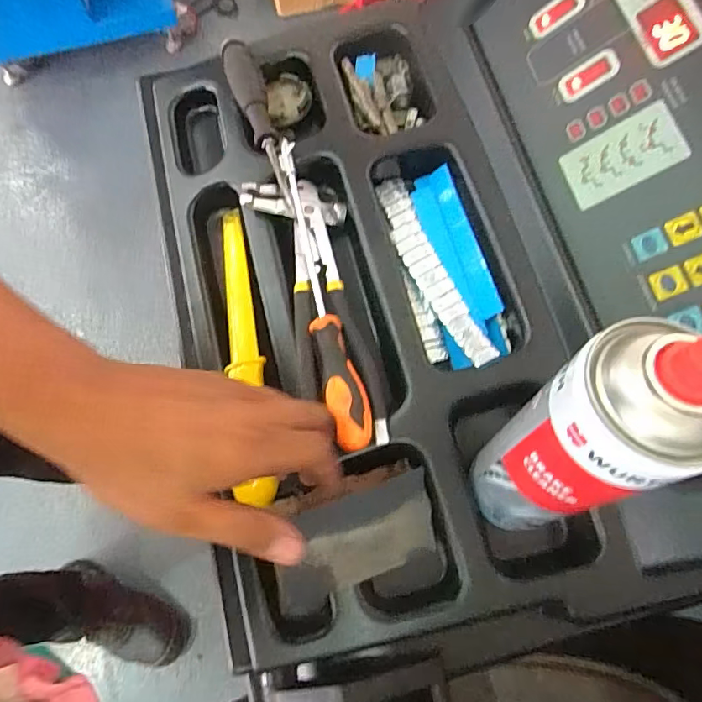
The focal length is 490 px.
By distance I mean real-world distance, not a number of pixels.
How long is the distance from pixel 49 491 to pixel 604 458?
1202mm

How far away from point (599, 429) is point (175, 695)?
110.3 centimetres

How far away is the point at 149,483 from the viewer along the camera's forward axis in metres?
0.225

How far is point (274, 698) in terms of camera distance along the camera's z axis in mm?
352

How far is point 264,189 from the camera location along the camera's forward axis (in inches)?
16.17

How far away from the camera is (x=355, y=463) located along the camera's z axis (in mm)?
352

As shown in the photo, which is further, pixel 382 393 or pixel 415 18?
pixel 415 18

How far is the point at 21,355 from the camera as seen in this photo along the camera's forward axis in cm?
23.2

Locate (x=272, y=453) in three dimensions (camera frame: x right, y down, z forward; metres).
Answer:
(-0.040, 0.052, 0.248)

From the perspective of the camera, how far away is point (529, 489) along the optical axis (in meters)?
0.278

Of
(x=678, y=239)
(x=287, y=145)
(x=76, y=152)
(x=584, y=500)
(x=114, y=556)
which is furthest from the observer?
(x=76, y=152)

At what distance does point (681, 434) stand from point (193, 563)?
1116 mm

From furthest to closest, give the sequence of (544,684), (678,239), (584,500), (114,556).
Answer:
1. (114,556)
2. (544,684)
3. (678,239)
4. (584,500)

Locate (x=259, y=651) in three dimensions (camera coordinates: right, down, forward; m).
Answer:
(-0.065, 0.213, 0.349)

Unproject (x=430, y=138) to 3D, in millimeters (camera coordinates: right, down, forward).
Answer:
(66, -178, 410)

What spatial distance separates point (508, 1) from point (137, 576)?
1.169 m

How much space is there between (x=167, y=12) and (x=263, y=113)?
1252mm

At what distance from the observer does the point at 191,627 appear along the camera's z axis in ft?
3.364

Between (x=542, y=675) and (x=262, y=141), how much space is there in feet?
2.207

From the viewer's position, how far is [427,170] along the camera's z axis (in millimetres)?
424

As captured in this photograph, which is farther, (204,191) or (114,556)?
(114,556)

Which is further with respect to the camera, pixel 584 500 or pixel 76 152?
pixel 76 152

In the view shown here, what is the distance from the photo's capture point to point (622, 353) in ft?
0.646
